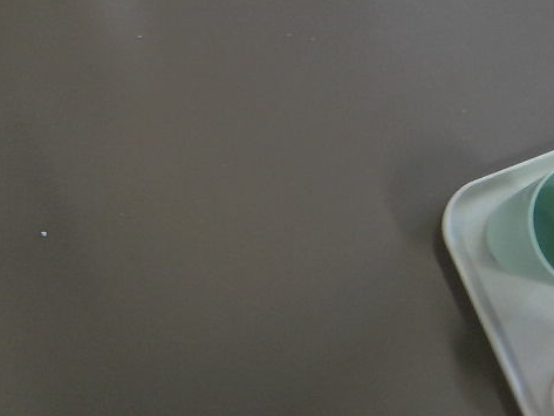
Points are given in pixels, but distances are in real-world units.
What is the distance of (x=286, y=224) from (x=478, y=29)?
203 mm

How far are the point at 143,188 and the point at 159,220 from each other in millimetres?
26

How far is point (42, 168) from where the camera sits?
1.240ft

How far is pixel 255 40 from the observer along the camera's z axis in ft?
1.300

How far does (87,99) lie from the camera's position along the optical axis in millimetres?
385

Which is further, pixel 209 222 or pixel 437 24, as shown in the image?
pixel 437 24

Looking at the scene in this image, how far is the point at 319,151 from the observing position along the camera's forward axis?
0.388 meters

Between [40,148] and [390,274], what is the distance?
10.27 inches

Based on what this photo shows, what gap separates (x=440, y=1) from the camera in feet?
1.333

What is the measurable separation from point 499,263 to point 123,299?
0.842ft

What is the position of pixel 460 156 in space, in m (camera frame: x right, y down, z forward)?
(0.131, -0.037, 0.392)

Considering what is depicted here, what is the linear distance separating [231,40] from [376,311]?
21.9 centimetres

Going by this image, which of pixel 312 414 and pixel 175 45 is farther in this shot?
pixel 175 45

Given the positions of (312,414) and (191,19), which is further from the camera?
(191,19)

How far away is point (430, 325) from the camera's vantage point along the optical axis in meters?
0.377

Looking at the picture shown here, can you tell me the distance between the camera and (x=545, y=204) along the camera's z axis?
38.0 centimetres

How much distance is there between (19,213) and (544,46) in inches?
15.61

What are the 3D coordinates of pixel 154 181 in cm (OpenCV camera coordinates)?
(-8.7, -1.9, 38.0)

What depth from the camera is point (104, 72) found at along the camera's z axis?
0.388 metres

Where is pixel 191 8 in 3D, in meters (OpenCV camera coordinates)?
(-0.063, -0.147, 0.397)

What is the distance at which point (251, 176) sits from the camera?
38.4 cm
